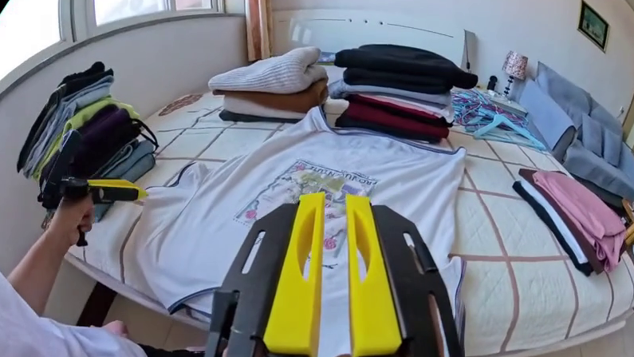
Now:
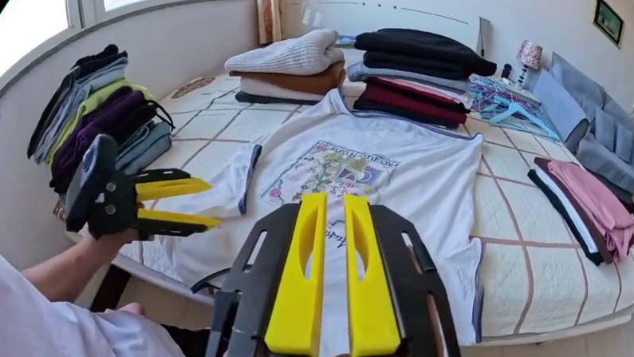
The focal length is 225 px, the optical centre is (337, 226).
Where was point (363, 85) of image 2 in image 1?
[345, 102]
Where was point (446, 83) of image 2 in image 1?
[427, 98]
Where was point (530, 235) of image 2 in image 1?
[515, 249]
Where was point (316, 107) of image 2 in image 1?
[297, 125]
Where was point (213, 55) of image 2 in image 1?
[201, 73]
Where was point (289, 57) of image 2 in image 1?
[270, 76]
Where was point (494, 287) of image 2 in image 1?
[476, 307]
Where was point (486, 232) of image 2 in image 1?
[467, 250]
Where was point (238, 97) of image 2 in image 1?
[222, 115]
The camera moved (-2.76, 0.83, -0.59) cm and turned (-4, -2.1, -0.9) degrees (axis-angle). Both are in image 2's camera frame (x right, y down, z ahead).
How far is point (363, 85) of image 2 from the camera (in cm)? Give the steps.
Same point in image 1: (345, 102)
Lens distortion: too large to triangulate
Depth ~ 78.5 cm
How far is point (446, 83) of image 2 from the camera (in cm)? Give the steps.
Same point in image 1: (427, 98)
Lens distortion: too large to triangulate
Depth ~ 47.5 cm
